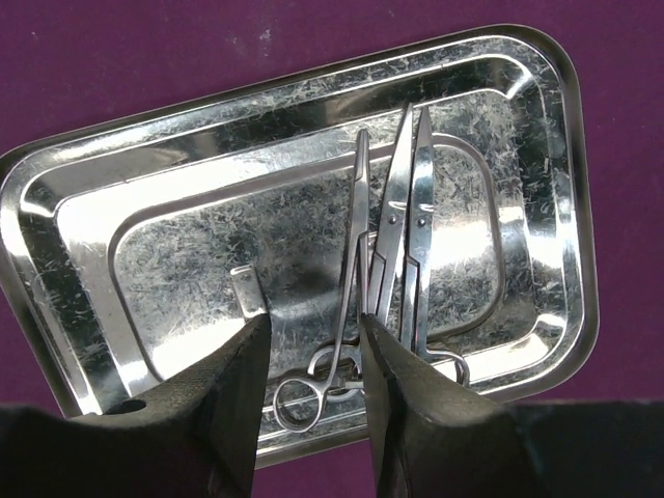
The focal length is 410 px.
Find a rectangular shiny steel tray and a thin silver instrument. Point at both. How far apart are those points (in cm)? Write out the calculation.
Rectangular shiny steel tray: at (132, 215), depth ≈ 17.0 cm
Thin silver instrument: at (356, 253), depth ≈ 18.0 cm
Difference across the image ≈ 9.7 cm
Depth difference = 18.0 − 17.0 = 1.0 cm
Total distance = √(difference across the image² + depth difference²) = √(9.7² + 1.0²) = 9.8 cm
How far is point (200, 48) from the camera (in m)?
0.16
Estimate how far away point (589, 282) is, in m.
0.19
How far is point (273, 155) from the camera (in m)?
0.17
